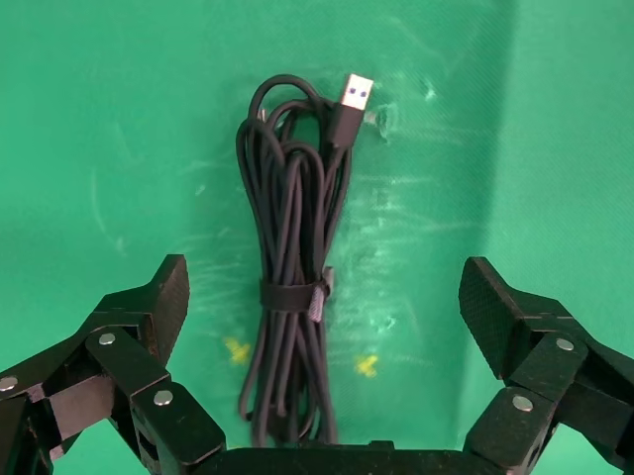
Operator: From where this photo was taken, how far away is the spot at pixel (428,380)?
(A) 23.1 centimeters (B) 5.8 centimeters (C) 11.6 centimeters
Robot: (A)
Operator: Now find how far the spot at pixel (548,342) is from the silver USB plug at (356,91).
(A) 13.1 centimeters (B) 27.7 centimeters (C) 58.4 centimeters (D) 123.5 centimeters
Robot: (A)
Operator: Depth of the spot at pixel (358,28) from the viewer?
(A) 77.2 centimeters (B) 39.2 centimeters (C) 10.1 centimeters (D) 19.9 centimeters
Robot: (D)
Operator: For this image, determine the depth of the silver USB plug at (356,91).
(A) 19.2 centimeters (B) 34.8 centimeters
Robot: (A)
